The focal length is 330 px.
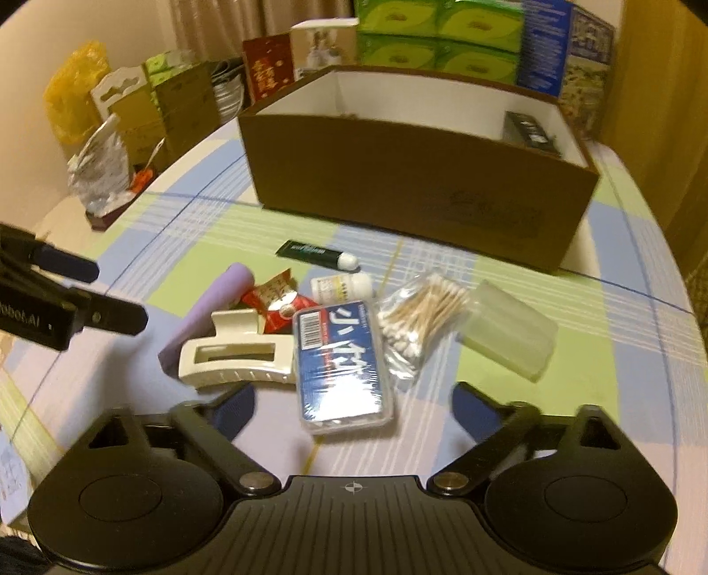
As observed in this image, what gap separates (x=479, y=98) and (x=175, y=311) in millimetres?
453

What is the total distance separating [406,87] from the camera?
0.393 metres

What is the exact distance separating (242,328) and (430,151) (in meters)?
0.196

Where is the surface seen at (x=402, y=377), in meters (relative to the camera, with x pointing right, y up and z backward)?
(0.035, -0.051, -0.221)

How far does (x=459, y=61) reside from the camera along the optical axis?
15.25 inches

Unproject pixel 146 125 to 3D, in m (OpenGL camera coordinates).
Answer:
(-0.723, 0.626, -0.864)

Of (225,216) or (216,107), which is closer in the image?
(225,216)

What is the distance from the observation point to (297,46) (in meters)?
0.447

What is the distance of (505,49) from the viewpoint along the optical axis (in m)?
0.342

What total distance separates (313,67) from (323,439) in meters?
0.582

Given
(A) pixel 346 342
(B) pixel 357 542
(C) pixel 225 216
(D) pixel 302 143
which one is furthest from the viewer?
(C) pixel 225 216

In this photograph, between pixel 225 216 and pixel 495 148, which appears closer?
pixel 495 148

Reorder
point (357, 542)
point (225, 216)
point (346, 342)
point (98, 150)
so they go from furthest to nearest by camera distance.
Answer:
point (98, 150) > point (225, 216) > point (346, 342) > point (357, 542)

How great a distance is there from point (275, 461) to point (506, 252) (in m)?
0.261

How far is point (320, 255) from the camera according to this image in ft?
0.950

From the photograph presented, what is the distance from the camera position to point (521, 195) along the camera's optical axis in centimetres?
23.1

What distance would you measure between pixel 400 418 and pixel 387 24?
0.539 m

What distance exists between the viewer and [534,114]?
34.2 centimetres

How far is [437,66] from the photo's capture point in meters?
0.408

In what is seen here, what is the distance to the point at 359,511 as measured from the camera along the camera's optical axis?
0.049 m

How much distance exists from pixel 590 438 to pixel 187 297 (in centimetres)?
30.6

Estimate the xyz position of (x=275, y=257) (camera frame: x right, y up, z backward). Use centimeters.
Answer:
(-7.2, 4.4, -30.6)

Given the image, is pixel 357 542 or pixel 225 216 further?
pixel 225 216
